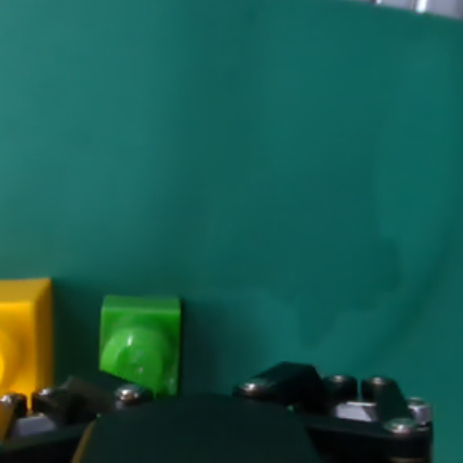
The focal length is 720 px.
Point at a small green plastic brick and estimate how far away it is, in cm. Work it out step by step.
Location: (139, 333)
Endpoints: (101, 344), (179, 347)
Span in the image = √((179 - 101)² + (347 - 344)²) = 78 px
Physical span ≈ 2.9 cm
Depth = focal length × physical span / span in the image = 720 × 2.9 / 78 = 26.8 cm
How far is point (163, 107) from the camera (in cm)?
29.0
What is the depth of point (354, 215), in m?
0.297
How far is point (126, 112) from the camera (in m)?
0.289
